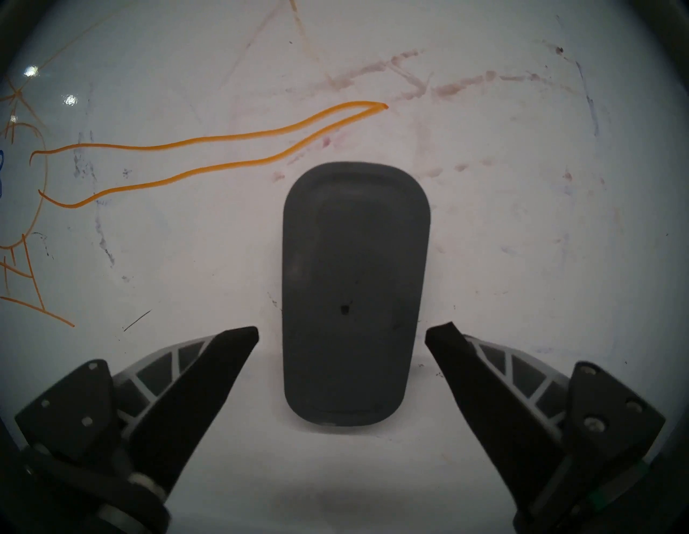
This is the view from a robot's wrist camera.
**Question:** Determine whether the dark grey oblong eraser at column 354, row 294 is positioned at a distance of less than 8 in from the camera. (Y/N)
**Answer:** Y.

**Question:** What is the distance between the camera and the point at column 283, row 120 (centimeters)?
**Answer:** 11.2 cm.

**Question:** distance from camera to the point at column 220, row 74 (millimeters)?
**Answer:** 106 mm.

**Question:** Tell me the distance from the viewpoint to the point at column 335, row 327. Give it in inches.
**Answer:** 4.3 in.

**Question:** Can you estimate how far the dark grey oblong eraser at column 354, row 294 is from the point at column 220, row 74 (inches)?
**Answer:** 4.5 in.

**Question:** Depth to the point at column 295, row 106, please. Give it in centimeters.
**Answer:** 11.1 cm.

